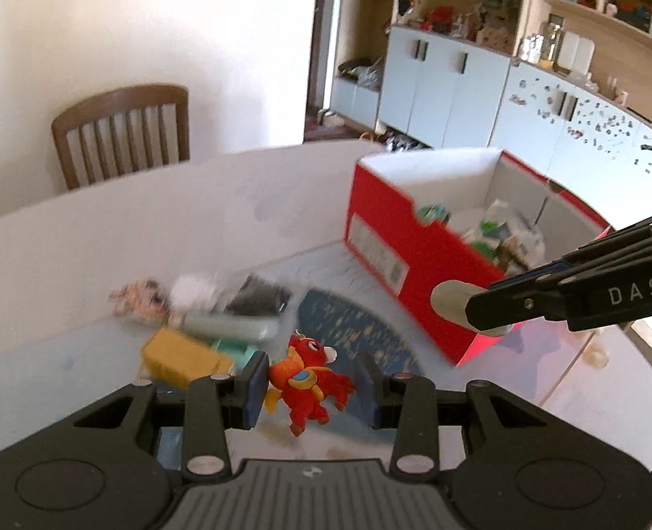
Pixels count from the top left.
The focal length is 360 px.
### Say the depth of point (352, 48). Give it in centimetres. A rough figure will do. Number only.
276

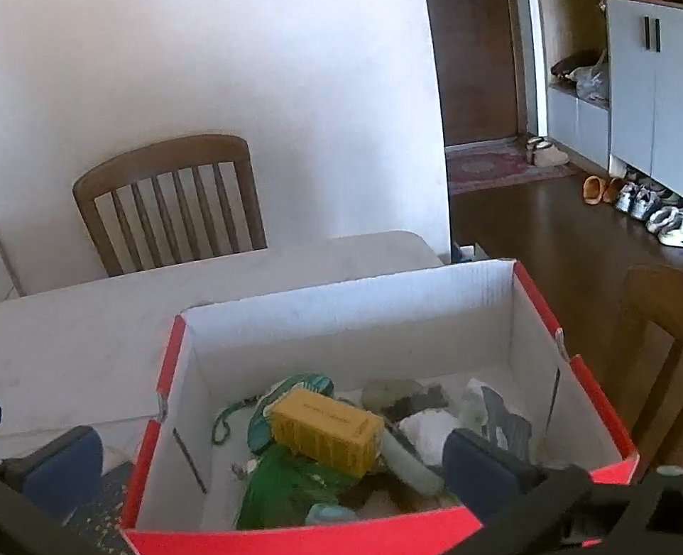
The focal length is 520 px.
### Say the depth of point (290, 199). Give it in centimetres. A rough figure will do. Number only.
141

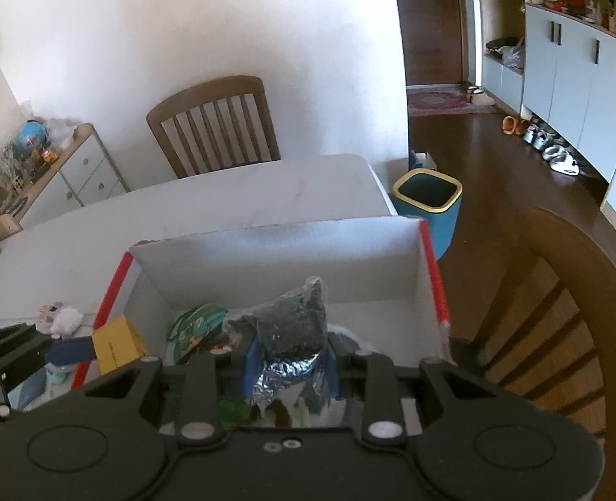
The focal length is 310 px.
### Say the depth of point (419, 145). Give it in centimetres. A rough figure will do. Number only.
188

